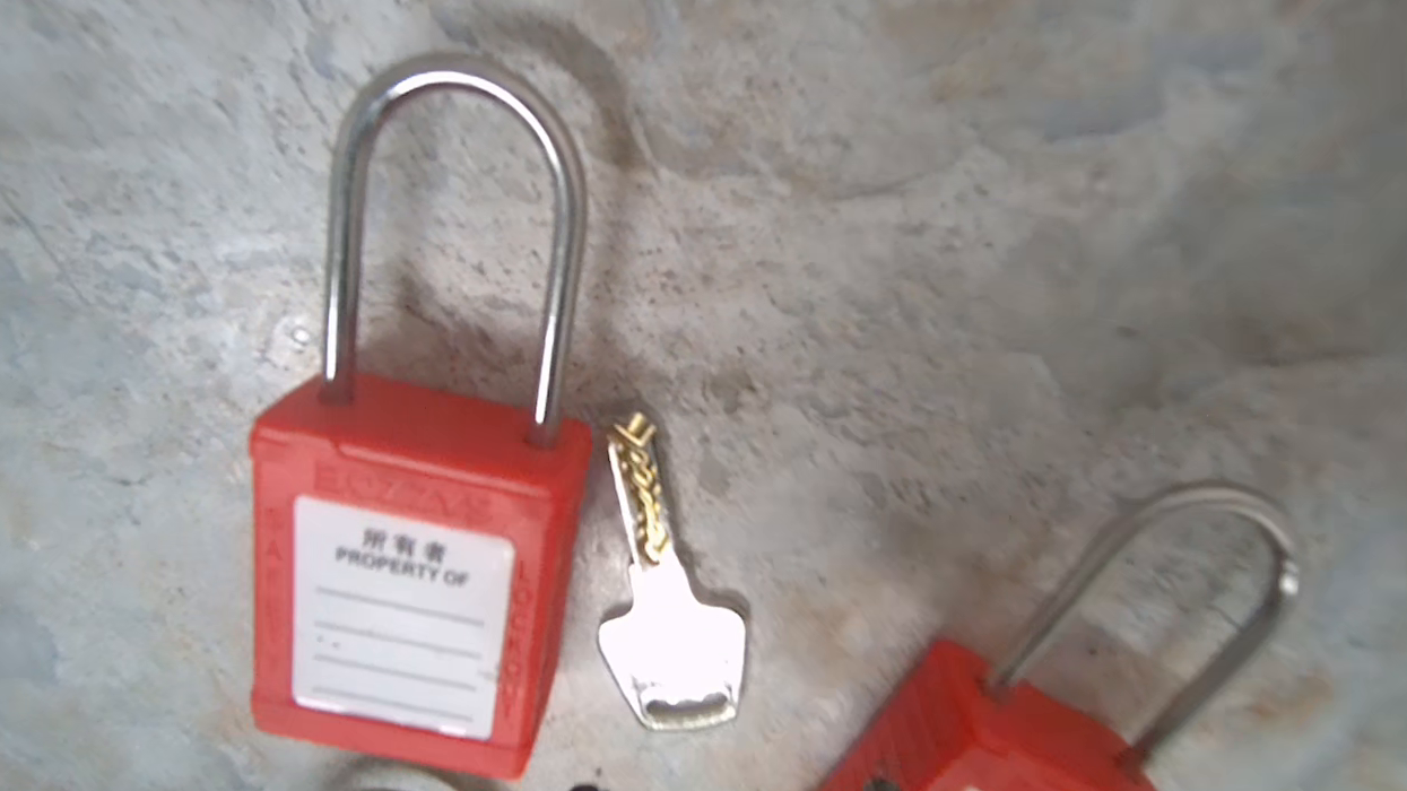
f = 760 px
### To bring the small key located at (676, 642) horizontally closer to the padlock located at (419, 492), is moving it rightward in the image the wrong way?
yes

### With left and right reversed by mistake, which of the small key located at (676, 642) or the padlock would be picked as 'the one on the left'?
the small key

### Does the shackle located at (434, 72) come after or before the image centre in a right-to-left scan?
after

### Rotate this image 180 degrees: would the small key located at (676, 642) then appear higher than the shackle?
yes

